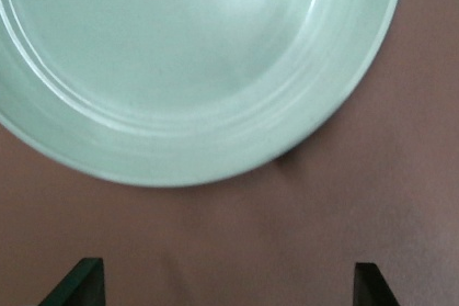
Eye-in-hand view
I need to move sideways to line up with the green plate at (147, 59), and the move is 39 mm left.
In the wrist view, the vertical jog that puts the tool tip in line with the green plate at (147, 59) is 88 mm up.
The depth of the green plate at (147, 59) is 193 mm.
